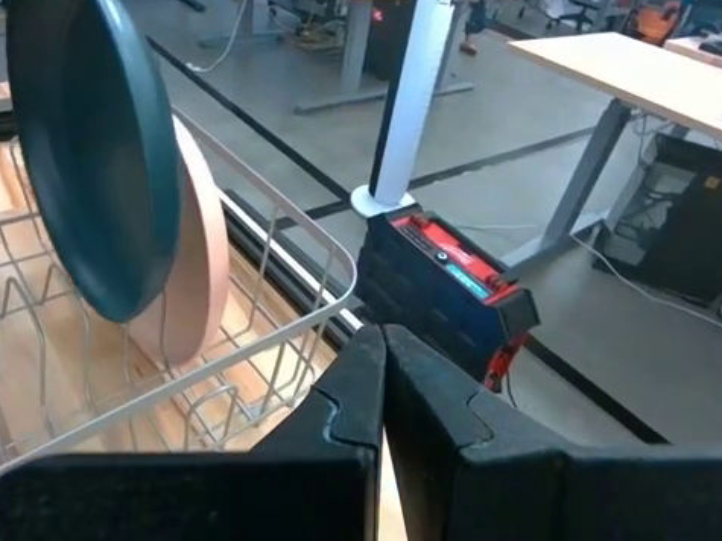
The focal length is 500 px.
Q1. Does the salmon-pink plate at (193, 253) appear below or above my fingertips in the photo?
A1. In the photo, the salmon-pink plate at (193, 253) is above the fingertips.

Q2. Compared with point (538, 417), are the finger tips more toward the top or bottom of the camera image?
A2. The finger tips are closer to the top edge than point (538, 417).

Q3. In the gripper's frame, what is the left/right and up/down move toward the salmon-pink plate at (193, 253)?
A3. Shift 10.4cm to the left and 4.3cm down.

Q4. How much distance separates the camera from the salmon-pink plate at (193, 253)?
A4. Somewhere near 29.8cm.

